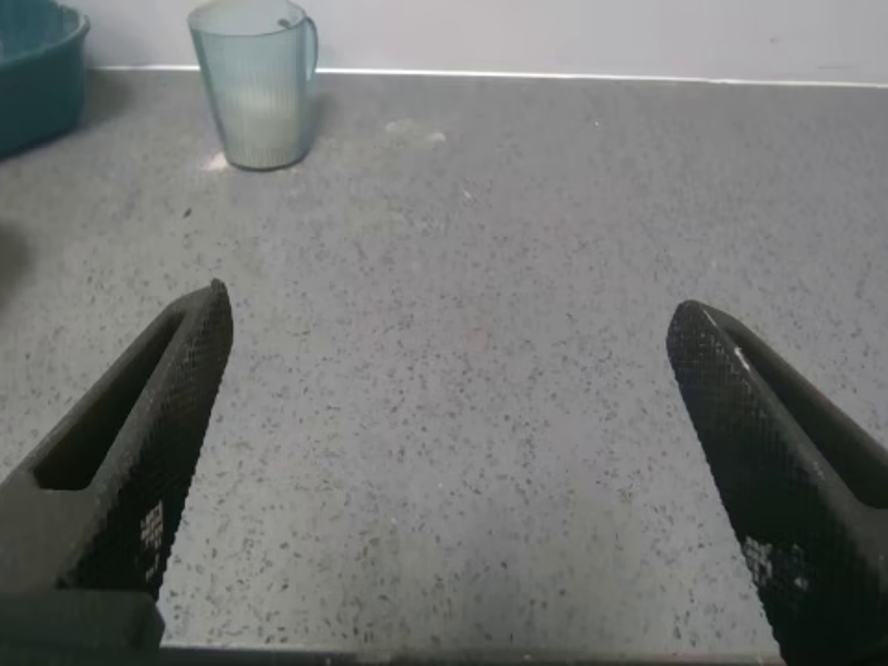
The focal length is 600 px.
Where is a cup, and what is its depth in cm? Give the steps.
Location: (278, 123)
Endpoints: (206, 85), (313, 85)
Size in the image = 313 - 206 = 107 px
Actual size: about 8.0 cm
Depth = focal length * actual size / size in the image = 600 * 8.0 / 107 = 44.9 cm
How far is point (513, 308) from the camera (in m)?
0.38
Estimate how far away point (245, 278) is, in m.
0.39
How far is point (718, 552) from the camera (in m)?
0.27
